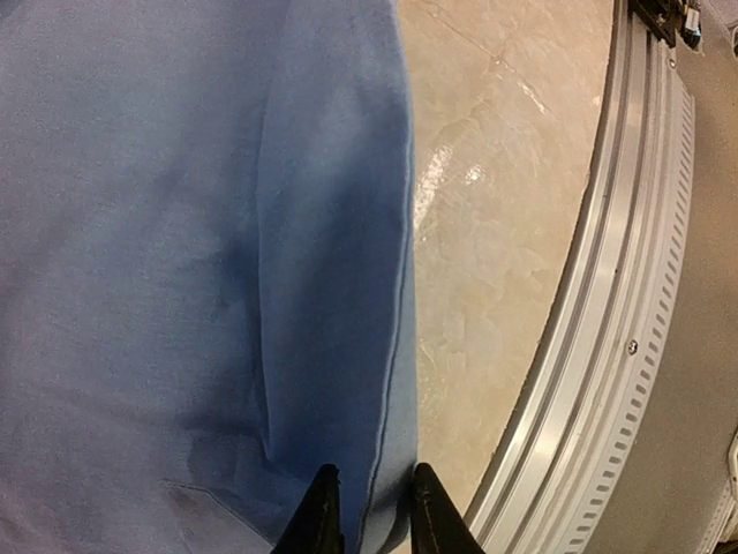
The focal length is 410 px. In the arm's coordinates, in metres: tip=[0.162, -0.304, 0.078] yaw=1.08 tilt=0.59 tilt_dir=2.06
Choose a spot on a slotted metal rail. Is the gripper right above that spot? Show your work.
Slotted metal rail: pixel (599, 347)
Spot straight below the gripper: (375, 479)
Error right in the picture ≈ 0.175 m
Error up in the picture ≈ 0.007 m
Picture right, in the arm's axes = (cos(yaw), sin(yaw)) = (cos(1.08), sin(1.08)) = (0.471, 0.882)
Picture up, in the arm's axes = (-sin(yaw), cos(yaw)) = (-0.882, 0.471)
Move = error right × picture right + error up × picture up = 0.175 × (0.471, 0.882) + 0.007 × (-0.882, 0.471) = (0.076, 0.158) m
Target = tip + move = (0.162, -0.304) + (0.076, 0.158) = (0.238, -0.146) m
Length of the move = √(0.076² + 0.158²) = 0.175 m
Lined up (within 0.02 m)? 0.175 ≥ 0.02, so no
